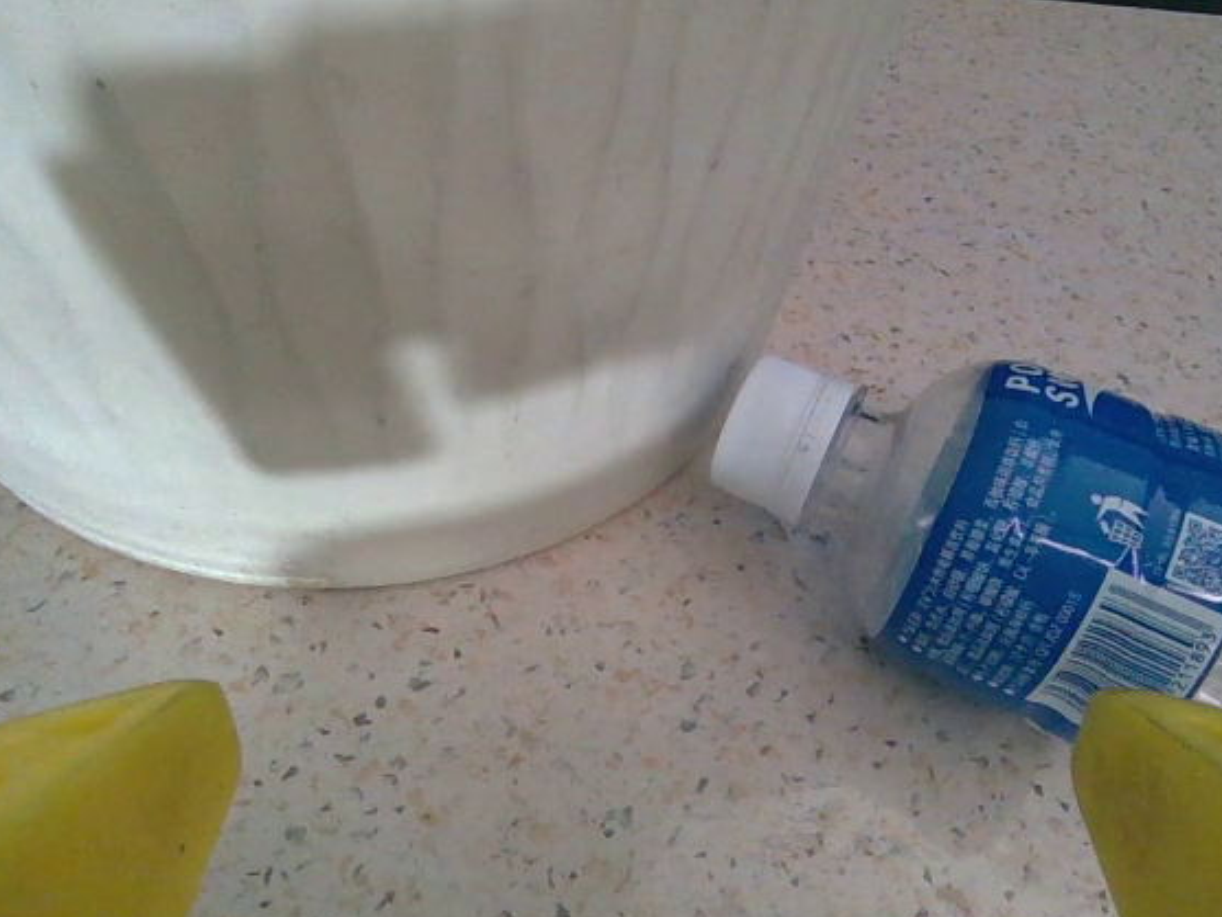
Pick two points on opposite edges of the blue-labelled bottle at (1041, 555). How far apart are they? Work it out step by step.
Real size ≈ 5.9 cm
Edge pixels: (988, 699), (1103, 390)
Size in the image = √((1103 - 988)² + (699 - 390)²) = 330 px
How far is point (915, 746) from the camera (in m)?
0.17
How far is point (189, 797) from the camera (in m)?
0.09
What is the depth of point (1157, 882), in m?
0.08
